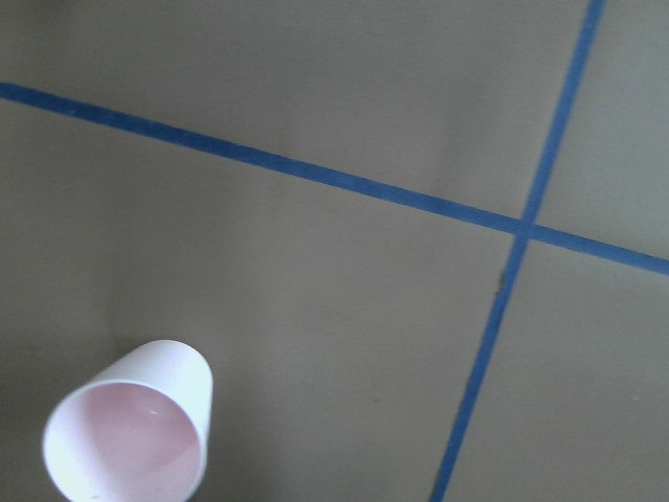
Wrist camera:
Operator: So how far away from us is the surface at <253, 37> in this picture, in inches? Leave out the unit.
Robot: 10.4
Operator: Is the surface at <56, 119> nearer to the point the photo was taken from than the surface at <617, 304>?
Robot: yes
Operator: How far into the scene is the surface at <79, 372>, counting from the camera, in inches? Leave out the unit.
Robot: 12.0
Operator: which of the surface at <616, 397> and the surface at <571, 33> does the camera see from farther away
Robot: surface at <616, 397>
